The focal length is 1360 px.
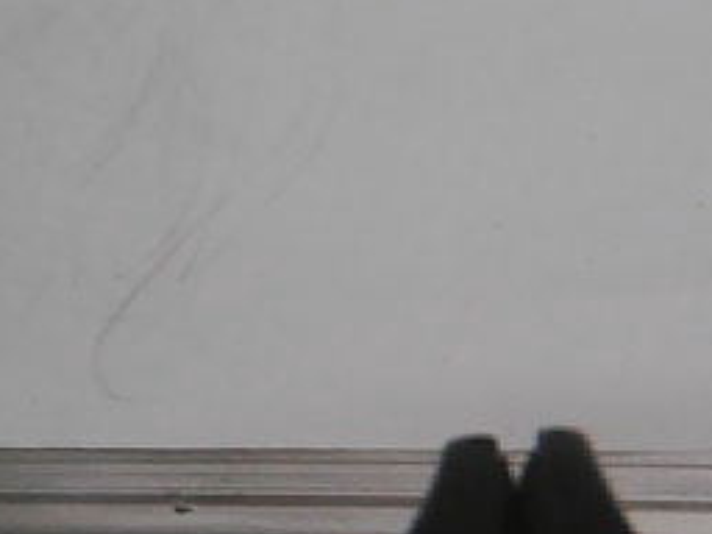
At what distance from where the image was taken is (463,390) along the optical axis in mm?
275

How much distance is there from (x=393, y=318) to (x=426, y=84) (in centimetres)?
5.1

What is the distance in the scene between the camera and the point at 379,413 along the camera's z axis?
27.9 cm

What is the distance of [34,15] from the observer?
32.2 cm

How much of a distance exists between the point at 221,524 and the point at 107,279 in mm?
60

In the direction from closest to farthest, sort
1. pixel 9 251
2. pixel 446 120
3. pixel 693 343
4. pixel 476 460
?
pixel 476 460 < pixel 693 343 < pixel 446 120 < pixel 9 251

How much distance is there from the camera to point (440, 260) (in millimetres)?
281

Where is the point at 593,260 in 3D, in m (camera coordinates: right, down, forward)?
(0.048, -0.001, 0.271)

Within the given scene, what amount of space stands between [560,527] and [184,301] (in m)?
0.206

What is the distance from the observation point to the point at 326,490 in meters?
0.277

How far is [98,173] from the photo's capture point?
0.309 meters

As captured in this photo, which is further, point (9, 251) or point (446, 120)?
point (9, 251)

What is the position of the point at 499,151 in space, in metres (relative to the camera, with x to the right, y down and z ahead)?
(0.030, -0.024, 0.282)

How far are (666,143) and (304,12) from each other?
86mm

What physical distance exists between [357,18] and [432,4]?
1.7 centimetres

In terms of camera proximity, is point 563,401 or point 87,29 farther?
point 87,29

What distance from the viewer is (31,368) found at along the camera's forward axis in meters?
0.303

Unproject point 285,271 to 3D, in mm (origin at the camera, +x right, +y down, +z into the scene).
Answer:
(-15, 1, 291)

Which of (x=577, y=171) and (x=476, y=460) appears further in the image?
(x=577, y=171)

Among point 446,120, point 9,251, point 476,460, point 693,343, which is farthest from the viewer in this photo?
point 9,251

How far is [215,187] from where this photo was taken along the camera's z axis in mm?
300

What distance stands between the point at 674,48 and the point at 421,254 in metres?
0.068

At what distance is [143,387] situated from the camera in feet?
0.968
